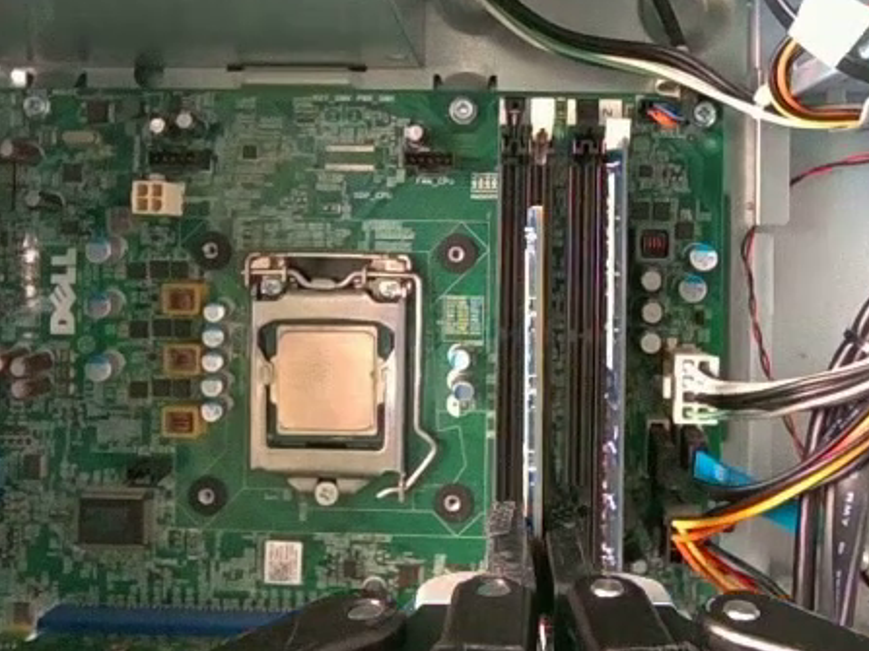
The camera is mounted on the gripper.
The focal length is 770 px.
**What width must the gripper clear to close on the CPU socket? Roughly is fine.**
2 inches

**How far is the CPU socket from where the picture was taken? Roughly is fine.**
9 inches

